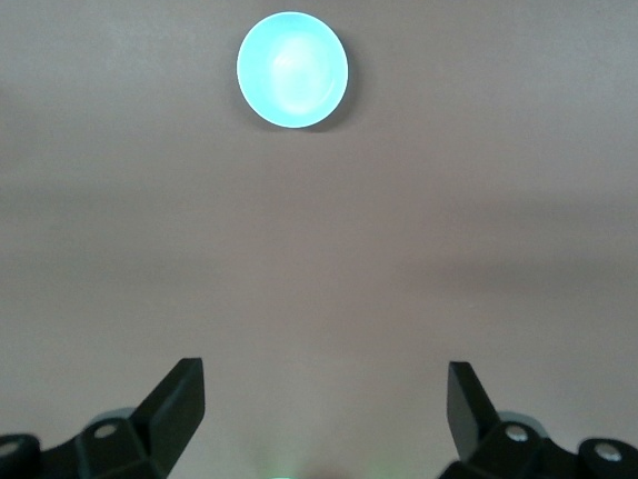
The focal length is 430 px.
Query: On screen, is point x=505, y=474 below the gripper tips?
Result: Yes.
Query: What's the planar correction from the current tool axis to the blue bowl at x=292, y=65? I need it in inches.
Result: 2.4 inches left; 7.5 inches up.
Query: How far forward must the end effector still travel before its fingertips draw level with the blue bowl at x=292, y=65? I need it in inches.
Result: 13.7 inches.
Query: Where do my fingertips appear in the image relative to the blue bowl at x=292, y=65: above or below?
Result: Below.
